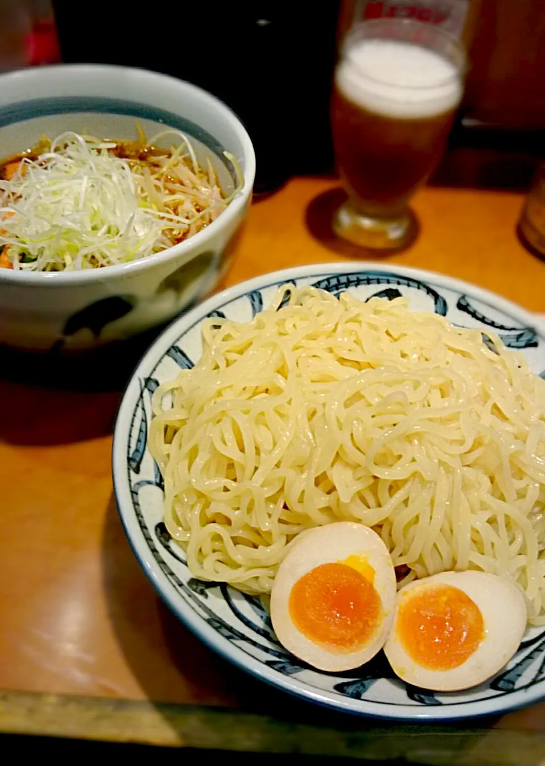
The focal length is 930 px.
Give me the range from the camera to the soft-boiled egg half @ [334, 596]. 33.6 cm.
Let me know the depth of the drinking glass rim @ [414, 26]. 49.8 cm.
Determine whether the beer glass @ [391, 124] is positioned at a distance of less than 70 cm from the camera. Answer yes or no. Yes.
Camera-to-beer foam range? 48.0 cm.
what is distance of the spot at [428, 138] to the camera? 47.7 cm.
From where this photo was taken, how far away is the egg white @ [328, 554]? 34.2 cm.
